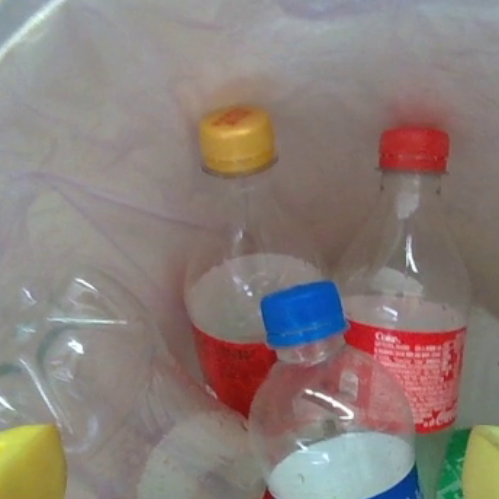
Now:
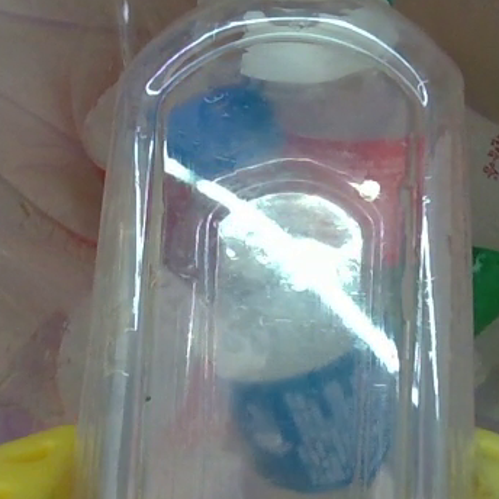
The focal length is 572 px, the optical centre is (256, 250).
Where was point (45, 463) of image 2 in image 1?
on the gripper
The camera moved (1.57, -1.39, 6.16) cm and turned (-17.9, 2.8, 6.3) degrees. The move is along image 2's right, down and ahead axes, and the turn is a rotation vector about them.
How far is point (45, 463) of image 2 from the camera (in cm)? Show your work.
Same point in image 1: it moves with the camera, so can't triangulate
Estimated depth ~ 7.6 cm
